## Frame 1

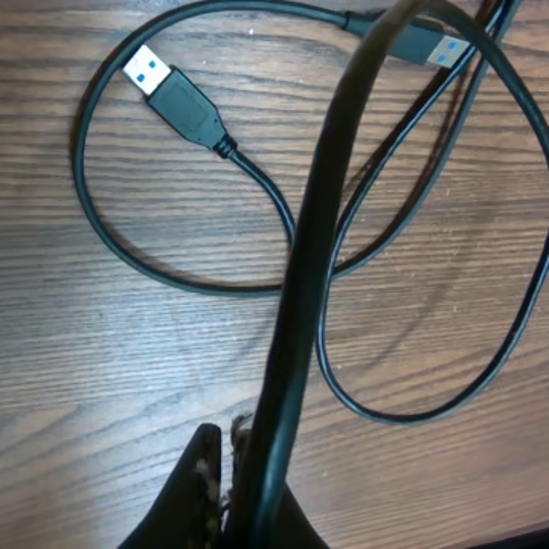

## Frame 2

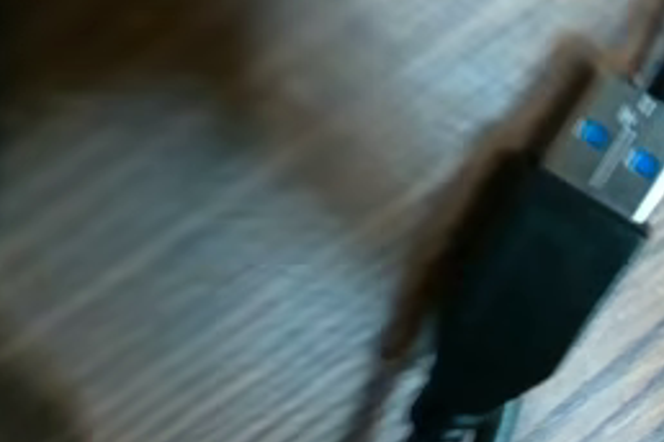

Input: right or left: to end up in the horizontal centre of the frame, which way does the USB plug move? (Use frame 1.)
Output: right
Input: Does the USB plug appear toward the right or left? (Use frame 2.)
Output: right
